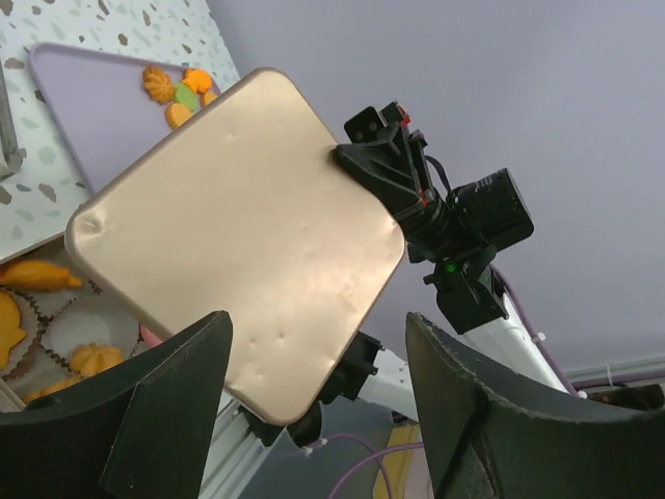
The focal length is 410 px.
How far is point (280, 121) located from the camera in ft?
0.889

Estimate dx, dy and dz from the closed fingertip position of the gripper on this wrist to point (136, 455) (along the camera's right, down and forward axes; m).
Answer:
(-0.031, 0.015, -0.071)

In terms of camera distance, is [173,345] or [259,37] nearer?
[173,345]

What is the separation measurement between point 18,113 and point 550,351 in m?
0.864

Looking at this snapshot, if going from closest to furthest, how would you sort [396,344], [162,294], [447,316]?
[162,294] → [447,316] → [396,344]

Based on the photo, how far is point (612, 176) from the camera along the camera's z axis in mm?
635

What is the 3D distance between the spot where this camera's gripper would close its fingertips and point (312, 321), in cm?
12.9

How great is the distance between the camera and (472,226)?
0.400m

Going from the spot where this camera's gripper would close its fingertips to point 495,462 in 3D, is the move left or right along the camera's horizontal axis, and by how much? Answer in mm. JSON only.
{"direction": "right", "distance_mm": 35}

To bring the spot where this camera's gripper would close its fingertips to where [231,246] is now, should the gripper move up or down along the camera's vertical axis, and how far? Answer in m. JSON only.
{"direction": "up", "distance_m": 0.028}

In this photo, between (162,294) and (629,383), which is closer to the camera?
(162,294)

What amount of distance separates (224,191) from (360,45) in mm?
582

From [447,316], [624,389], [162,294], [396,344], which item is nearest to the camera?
[162,294]

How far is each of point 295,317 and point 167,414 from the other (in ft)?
0.575

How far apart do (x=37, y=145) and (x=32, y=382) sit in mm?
236

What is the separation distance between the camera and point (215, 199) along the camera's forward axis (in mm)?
235

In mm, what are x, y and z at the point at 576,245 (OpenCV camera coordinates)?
(405, -12, 687)

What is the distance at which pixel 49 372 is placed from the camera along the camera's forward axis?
13.21 inches

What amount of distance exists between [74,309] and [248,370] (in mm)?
223

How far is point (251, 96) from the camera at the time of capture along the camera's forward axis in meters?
0.259

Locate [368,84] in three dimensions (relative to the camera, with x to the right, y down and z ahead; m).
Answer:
(0.053, -0.304, 0.731)

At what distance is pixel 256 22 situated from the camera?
760 millimetres

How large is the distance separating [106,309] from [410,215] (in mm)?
304

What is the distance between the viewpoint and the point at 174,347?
10.4 centimetres

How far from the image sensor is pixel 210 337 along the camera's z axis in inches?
4.84

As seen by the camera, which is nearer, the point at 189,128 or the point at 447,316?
the point at 189,128

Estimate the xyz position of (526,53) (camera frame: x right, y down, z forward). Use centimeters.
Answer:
(29.1, -30.9, 62.3)
